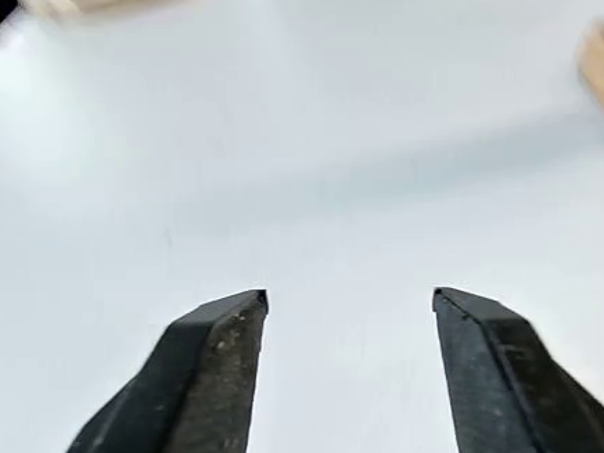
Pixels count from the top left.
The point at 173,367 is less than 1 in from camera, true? No
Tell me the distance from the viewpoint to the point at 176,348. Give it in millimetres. That's 70 mm.
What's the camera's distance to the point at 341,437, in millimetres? It's 136 mm away.
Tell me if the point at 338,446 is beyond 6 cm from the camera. Yes
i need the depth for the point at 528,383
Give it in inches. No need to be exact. It's roughly 2 in from the lens.
